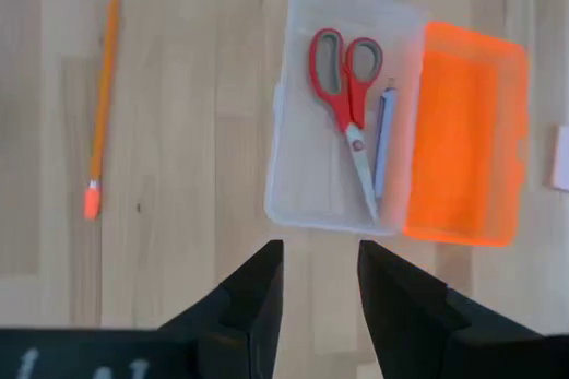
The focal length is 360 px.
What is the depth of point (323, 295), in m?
0.350
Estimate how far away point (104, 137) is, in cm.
30.1
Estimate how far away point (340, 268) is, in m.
0.354
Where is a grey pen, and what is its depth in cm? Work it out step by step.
Location: (384, 142)
Endpoints: (377, 198), (389, 87)
Apparent span = √((389 - 377)² + (198 - 87)²) = 112 px
Physical span ≈ 11.3 cm
Depth = focal length · physical span / apparent span = 360 · 11.3 / 112 = 36.3 cm
